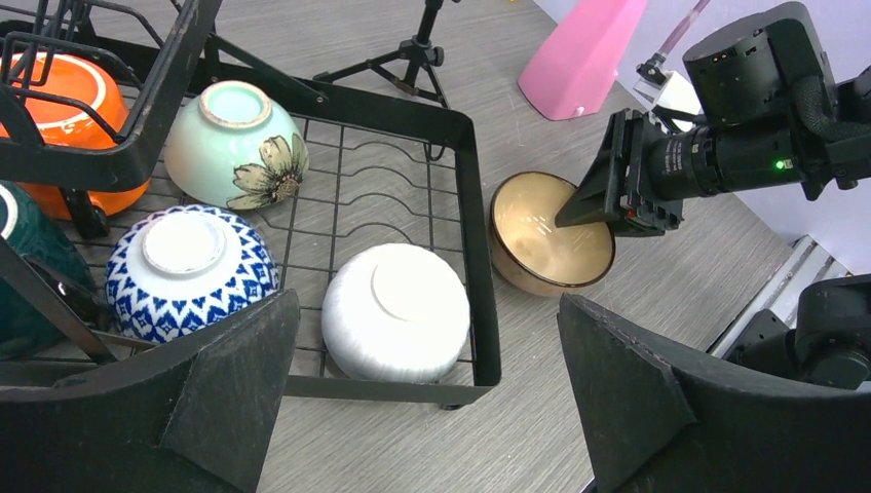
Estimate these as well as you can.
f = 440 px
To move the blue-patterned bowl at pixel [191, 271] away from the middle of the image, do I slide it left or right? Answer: left
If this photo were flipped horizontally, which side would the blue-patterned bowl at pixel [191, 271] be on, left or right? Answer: right
